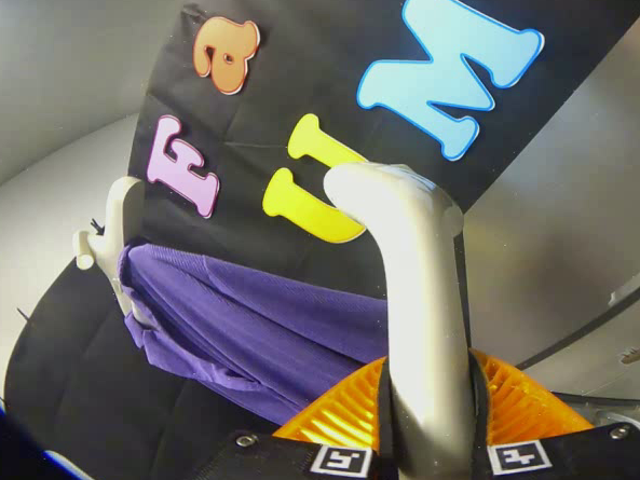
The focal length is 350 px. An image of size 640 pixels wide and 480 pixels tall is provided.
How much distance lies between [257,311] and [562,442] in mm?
360

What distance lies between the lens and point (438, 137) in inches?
27.03

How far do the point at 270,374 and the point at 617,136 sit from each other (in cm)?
50.0

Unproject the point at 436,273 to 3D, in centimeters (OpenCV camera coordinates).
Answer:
(4.2, 1.5, 12.5)

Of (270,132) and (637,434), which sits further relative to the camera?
(270,132)

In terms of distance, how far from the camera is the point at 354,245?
3.030 feet

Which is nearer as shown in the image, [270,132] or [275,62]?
[275,62]

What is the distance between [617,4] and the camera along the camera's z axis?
35.0 centimetres

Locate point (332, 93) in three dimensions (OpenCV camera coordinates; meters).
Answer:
(0.013, -0.379, 0.746)

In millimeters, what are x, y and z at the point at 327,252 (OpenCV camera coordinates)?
(19, 41, 976)

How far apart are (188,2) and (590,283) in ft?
3.946

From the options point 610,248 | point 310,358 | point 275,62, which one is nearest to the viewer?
point 610,248

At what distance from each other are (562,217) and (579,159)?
3.18 inches

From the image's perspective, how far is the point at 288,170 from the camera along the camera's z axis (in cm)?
90.5

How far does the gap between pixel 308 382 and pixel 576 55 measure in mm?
790

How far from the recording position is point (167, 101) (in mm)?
981

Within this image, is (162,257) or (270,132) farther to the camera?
(270,132)

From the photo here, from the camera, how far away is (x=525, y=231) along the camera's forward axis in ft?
1.110

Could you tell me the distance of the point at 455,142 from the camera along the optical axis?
26.61 inches

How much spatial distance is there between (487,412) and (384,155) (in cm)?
74.2

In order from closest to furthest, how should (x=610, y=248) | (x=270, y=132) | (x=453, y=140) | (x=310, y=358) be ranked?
(x=610, y=248) < (x=310, y=358) < (x=453, y=140) < (x=270, y=132)

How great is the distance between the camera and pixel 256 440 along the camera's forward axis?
0.078 metres

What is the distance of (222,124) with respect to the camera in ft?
3.046
